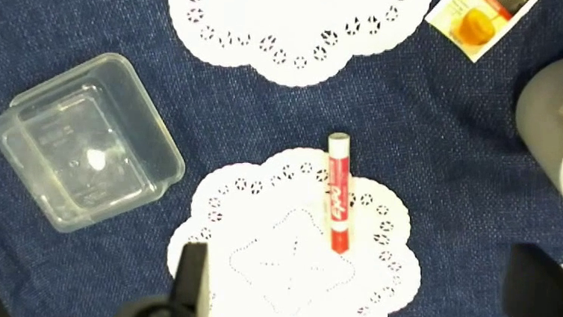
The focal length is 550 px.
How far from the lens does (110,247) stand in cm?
56.2

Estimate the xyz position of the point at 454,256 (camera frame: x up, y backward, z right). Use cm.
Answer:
(-9.7, -54.7, 17.1)

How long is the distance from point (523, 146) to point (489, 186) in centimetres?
4.5

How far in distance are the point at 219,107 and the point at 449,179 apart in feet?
0.71

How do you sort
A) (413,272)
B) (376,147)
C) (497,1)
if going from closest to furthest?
(497,1) < (376,147) < (413,272)

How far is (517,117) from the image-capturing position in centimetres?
46.6

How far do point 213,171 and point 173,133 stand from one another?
5.1cm

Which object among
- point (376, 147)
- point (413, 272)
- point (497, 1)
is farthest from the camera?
point (413, 272)

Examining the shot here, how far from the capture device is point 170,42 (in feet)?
1.55

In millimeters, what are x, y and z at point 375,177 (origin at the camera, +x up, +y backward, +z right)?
(-18, -509, 86)

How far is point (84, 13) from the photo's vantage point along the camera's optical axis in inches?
18.42

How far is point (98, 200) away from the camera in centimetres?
47.2

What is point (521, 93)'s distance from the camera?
0.47 m

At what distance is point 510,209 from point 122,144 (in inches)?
14.01

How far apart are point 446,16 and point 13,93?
38.3 cm

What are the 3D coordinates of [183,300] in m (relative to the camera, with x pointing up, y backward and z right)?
(-0.033, -0.123, -0.023)

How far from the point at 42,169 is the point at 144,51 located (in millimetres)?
134

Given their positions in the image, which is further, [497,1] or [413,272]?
[413,272]

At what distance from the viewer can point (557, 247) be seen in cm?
53.7

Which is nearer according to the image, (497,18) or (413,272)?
(497,18)

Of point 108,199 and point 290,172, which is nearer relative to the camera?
point 108,199

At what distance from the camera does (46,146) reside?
1.489ft

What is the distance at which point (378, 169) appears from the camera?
505 millimetres
